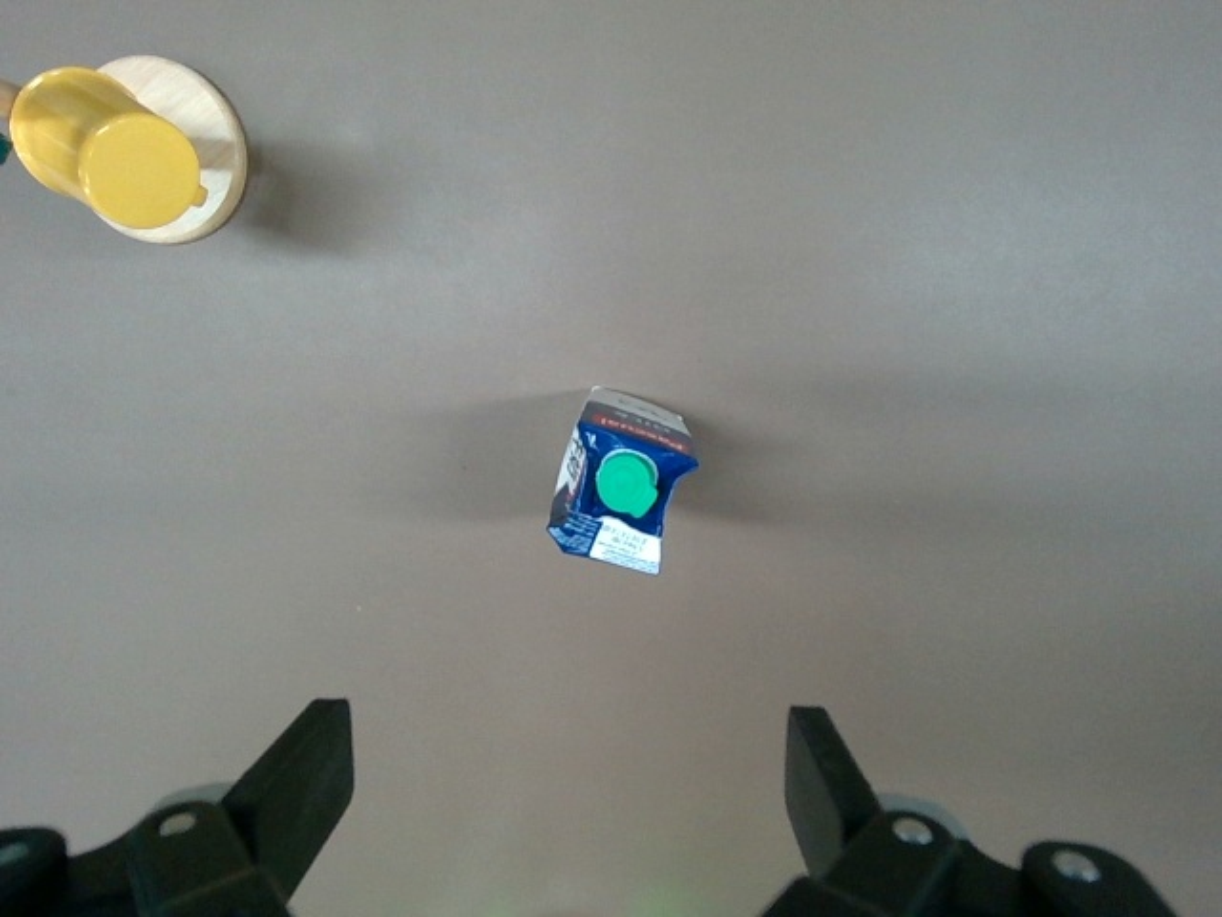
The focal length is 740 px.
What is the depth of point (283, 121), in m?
0.549
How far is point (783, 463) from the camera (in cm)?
59.4
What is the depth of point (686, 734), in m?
0.641
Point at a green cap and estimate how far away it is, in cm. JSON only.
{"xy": [625, 482], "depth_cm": 40.2}
